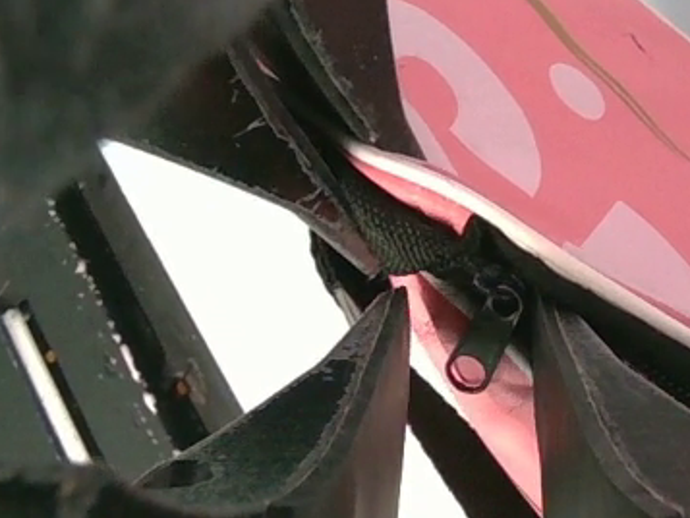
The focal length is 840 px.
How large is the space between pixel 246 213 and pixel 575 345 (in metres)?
0.324

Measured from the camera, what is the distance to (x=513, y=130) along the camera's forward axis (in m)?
0.206

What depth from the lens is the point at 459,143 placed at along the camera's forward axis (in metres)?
0.191

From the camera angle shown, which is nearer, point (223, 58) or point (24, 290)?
point (223, 58)

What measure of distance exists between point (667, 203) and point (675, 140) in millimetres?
38

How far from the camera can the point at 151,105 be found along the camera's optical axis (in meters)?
0.100

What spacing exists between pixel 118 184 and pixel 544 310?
1.213 feet

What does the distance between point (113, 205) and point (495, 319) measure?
355 mm

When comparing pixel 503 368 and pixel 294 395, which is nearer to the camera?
pixel 294 395

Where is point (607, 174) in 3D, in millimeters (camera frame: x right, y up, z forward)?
(71, 23, 216)

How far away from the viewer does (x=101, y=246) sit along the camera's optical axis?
0.468m

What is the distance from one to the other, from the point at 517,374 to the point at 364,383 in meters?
0.058

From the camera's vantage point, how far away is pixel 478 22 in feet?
0.753

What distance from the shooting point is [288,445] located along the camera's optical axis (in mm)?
85

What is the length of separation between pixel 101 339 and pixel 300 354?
0.115m

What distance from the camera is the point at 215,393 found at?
42.8 cm

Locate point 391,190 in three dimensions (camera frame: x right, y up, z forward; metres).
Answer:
(0.008, 0.012, 0.142)

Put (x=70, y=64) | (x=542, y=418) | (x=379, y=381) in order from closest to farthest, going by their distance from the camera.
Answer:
(x=70, y=64) → (x=379, y=381) → (x=542, y=418)

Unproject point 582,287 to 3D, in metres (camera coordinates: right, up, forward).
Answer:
(0.039, -0.005, 0.132)

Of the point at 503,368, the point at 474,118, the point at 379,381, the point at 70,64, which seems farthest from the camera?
the point at 474,118

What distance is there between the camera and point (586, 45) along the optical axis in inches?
10.06

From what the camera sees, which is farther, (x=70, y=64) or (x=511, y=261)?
(x=511, y=261)

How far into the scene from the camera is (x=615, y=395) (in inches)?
3.69
